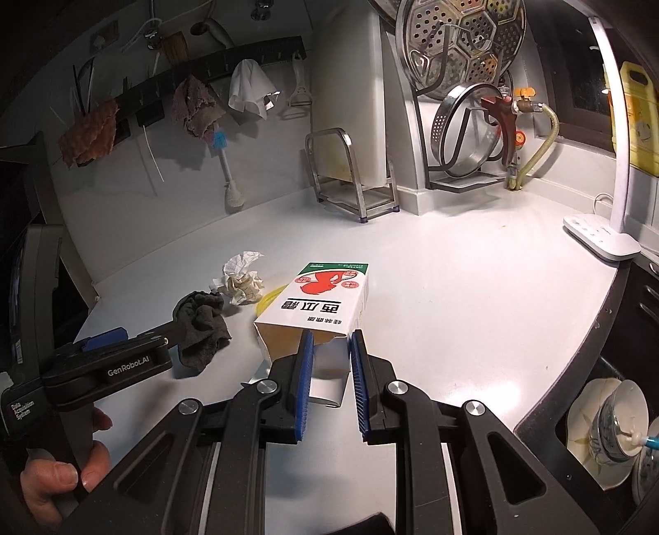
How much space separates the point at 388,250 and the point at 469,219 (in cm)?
16.6

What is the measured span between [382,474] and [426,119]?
0.45m

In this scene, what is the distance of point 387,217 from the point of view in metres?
0.43

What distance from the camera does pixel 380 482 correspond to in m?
0.11

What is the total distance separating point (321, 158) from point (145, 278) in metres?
0.49

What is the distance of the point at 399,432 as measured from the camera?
2.51 inches

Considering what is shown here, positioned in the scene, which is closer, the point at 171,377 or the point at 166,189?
the point at 171,377

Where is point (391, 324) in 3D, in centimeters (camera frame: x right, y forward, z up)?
(5.4, 22.2, -3.9)

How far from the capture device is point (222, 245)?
1.654ft

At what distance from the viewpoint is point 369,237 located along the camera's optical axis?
37.9 cm

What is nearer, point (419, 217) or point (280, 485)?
point (280, 485)

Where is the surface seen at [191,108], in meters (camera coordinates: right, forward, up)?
(-0.261, 0.338, 0.323)

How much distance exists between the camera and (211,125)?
40.1 cm

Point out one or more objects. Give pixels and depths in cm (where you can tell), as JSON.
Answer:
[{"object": "white carton box", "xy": [325, 301], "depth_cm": 14.7}, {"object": "pot lid", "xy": [461, 54]}]

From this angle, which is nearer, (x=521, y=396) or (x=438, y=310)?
(x=521, y=396)

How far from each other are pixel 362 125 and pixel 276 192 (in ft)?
1.00

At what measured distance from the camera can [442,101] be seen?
275 millimetres

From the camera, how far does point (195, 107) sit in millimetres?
338
